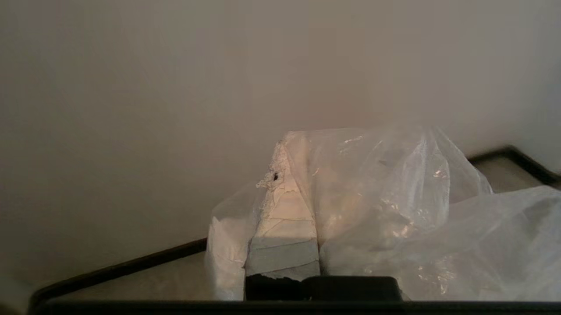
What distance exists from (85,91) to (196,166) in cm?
23.8

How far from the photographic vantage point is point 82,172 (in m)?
0.599

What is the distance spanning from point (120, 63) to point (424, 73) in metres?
0.638

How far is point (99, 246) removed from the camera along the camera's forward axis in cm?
73.9

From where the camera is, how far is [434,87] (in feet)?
2.321

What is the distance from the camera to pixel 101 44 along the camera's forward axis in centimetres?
42.8

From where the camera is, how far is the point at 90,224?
2.256 feet

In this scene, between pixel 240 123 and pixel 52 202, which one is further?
pixel 52 202

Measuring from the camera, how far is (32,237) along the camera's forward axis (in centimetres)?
67.1

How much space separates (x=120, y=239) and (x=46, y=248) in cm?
16.6

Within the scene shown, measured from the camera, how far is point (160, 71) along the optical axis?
46.4 cm

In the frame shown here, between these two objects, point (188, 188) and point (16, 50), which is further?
point (188, 188)

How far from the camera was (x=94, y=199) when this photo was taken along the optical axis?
0.648 metres

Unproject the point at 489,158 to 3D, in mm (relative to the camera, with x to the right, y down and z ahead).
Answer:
(797, -2, 1067)

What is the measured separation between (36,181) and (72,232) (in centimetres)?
16.7

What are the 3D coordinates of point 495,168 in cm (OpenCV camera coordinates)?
(77.9, 3.3, 101.6)

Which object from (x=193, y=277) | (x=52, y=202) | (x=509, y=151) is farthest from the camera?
(x=509, y=151)
